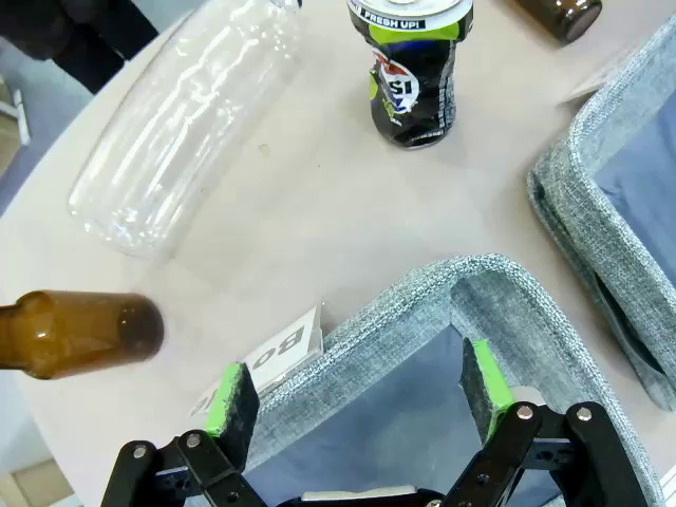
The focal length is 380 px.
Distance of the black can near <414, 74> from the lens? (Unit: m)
Approximately 0.176 m.
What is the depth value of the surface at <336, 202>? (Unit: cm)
Approximately 25.5 cm.
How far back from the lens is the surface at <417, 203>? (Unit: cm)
Approximately 24.6 cm.
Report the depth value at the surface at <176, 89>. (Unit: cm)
Approximately 28.3 cm.
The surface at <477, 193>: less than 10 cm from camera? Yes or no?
No.
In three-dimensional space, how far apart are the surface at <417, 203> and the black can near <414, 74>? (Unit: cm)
Approximately 9.1 cm.
